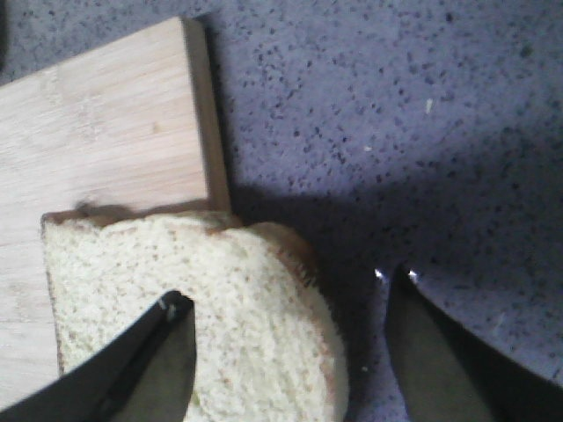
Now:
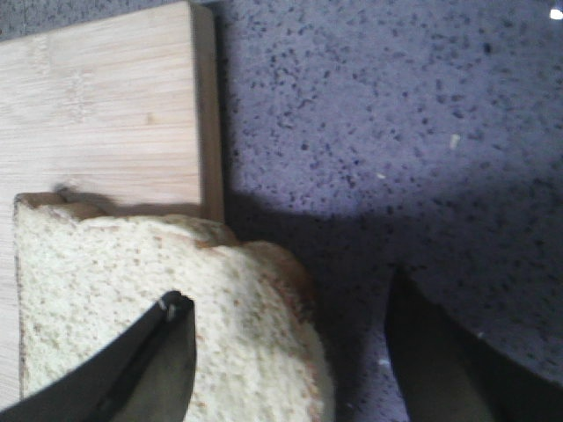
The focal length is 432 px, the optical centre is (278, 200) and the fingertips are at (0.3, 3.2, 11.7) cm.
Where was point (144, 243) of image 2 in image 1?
[161, 239]
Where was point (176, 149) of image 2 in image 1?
[181, 151]
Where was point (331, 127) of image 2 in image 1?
[318, 111]
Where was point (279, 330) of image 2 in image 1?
[287, 297]
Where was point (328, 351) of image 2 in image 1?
[334, 312]
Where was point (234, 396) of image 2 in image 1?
[254, 367]
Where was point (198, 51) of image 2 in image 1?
[192, 59]
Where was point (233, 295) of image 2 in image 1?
[244, 273]
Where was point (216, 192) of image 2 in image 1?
[221, 186]
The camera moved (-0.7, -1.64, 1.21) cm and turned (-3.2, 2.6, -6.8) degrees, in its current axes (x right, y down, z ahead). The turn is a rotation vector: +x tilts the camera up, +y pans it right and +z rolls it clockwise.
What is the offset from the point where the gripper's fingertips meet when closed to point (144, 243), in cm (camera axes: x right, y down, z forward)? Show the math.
Match in image 1: (161, 239)
Lens distortion: small
Without the rotation = (161, 239) rotated by (3.2, -2.6, 6.8) degrees = (138, 200)
Disparity in y = 200 - 243 = -43 px
Pixels from centre = 200 - 200 = 0 px
Depth = (focal length * move down - pixels from centre * move ahead) / disparity = (432 * (-1.64) - 0 * 1.21) / (-43) = (-708.48 - 0) / (-43) = -708.48 / (-43) = 16.5 cm
Right of the camera = (x - centre x) * depth / focal length = (144 - 278) * 16.5 / 432 = -5.1 cm
Down from the camera = (y - centre y) * depth / focal length = (243 - 200) * 16.5 / 432 = 1.6 cm
Offset = (right, down, depth) - fingertips = (-5.1, 1.6, 16.5) - (0.3, 3.2, 11.7) = (-5.4, -1.6, 4.8) cm
Would the fingertips close on that exact spot? no
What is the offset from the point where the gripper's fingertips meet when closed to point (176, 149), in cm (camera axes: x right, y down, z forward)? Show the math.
Match in image 1: (181, 151)
Lens distortion: small
Without the rotation = (181, 151) rotated by (3.2, -2.6, 6.8) degrees = (167, 113)
Disparity in y = 113 - 149 = -36 px
Pixels from centre = 113 - 200 = -87 px
Depth = (focal length * move down - pixels from centre * move ahead) / disparity = (432 * (-1.64) - (-87) * 1.21) / (-36) = (-708.48 - (-105.27)) / (-36) = -603.21 / (-36) = 16.8 cm
Right of the camera = (x - centre x) * depth / focal length = (176 - 278) * 16.8 / 432 = -4.0 cm
Down from the camera = (y - centre y) * depth / focal length = (149 - 200) * 16.8 / 432 = -2.0 cm
Offset = (right, down, depth) - fingertips = (-4.0, -2.0, 16.8) - (0.3, 3.2, 11.7) = (-4.3, -5.2, 5.1) cm
Would the fingertips close on that exact spot? no
